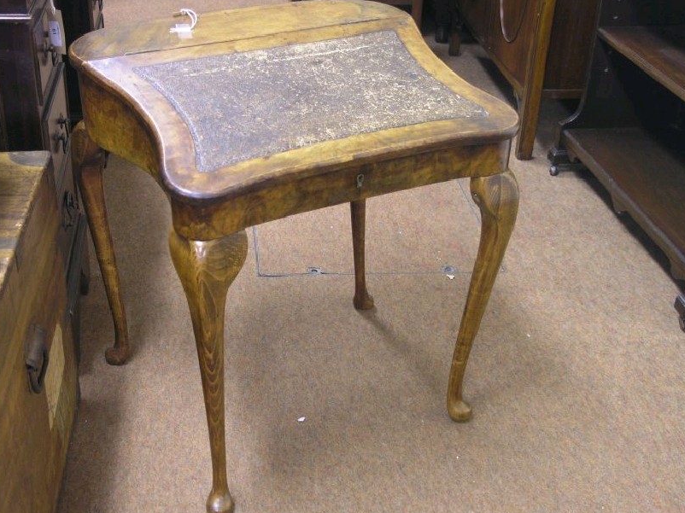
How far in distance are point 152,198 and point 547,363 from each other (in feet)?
3.85

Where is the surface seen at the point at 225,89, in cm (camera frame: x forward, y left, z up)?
(141, 19, 26)

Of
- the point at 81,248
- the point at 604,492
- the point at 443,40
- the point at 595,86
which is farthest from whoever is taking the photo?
the point at 443,40

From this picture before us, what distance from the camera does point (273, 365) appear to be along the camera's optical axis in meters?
1.85

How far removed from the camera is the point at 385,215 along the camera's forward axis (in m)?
2.41

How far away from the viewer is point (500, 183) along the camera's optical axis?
145 centimetres

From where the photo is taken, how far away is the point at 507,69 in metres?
2.85

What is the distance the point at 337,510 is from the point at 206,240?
0.58 metres

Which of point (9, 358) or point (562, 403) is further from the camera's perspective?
point (562, 403)

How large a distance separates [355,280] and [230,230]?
2.58 feet

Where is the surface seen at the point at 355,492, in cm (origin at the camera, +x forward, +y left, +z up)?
(157, -2, -41)

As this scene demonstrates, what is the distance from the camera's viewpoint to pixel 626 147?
2550 mm

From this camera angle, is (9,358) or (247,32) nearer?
(9,358)

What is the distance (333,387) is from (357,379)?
55 millimetres

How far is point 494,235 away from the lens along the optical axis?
4.89ft

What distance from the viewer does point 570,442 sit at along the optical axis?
5.58ft

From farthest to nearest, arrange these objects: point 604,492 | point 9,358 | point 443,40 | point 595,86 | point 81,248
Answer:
1. point 443,40
2. point 595,86
3. point 81,248
4. point 604,492
5. point 9,358

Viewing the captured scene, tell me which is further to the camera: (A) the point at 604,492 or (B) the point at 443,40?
(B) the point at 443,40

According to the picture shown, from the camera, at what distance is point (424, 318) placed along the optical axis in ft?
6.60

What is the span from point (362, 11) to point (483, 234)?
21.3 inches

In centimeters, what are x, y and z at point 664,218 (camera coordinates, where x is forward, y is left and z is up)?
(221, -78, 9)

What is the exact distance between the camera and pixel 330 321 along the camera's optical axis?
1.99 metres

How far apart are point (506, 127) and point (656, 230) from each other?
937mm
